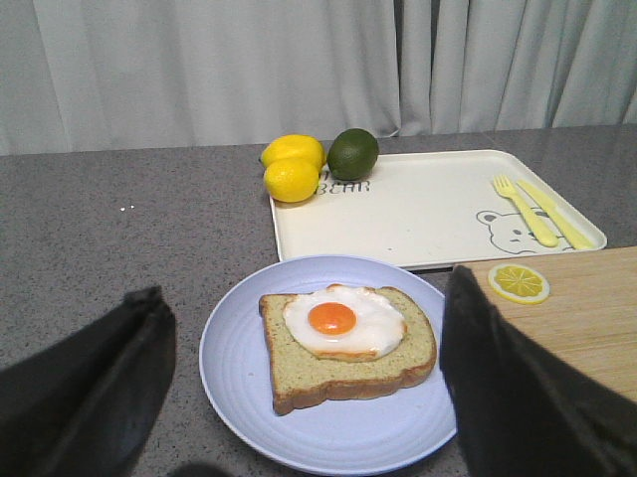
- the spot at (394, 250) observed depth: 55 centimetres
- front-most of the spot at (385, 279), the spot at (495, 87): The spot at (385, 279)
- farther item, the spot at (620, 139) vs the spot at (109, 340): The spot at (620, 139)
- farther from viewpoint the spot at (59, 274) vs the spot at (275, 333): The spot at (59, 274)
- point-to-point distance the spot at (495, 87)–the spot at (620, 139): 24 centimetres
